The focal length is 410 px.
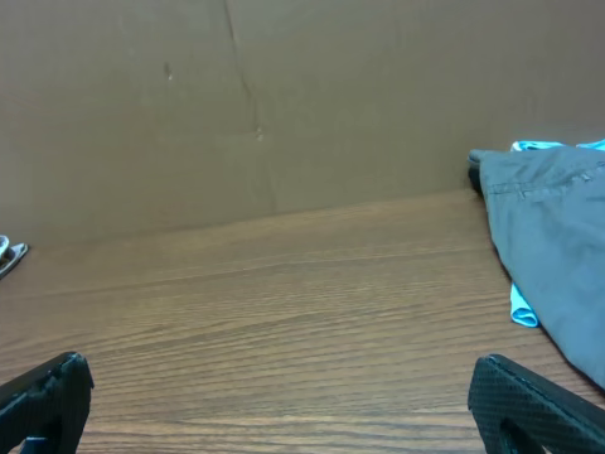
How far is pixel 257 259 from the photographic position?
20.90 inches

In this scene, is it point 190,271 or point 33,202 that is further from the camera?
point 33,202

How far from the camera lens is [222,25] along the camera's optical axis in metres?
0.518

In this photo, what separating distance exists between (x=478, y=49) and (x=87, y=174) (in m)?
0.588

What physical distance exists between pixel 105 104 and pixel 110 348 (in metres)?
0.350

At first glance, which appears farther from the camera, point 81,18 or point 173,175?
point 173,175

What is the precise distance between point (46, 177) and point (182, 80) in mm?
285

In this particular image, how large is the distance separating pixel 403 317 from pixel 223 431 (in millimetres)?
187

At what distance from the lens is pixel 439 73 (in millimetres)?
542

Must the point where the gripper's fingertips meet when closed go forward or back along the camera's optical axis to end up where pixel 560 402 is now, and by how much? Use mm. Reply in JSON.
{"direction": "back", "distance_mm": 24}

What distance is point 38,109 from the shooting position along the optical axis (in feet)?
1.885

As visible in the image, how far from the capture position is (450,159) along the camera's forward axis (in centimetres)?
59.6

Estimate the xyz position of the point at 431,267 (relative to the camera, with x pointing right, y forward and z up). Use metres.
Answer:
(0.138, 0.447, -0.044)

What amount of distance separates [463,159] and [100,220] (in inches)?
22.76

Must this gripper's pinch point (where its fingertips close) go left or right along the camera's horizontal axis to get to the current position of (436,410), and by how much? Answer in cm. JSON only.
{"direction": "right", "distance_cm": 9.9}

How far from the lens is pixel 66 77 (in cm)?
55.2

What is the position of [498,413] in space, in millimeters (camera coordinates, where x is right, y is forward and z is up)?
(41, 87, -39)

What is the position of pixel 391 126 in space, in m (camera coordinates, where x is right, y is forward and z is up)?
(0.123, 0.575, 0.139)

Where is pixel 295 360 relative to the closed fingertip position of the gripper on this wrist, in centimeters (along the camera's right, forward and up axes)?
(-0.1, 26.3, -8.2)

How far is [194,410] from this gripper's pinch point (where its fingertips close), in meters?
0.270

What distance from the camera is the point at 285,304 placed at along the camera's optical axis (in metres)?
0.433

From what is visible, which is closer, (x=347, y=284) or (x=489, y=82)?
(x=347, y=284)

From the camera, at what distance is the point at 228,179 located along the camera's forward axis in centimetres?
61.9

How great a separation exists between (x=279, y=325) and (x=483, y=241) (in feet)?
0.830

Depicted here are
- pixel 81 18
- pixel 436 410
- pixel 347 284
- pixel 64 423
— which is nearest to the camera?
pixel 64 423

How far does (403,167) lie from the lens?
0.603 metres

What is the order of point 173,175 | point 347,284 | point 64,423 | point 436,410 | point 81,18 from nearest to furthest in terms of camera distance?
point 64,423
point 436,410
point 347,284
point 81,18
point 173,175
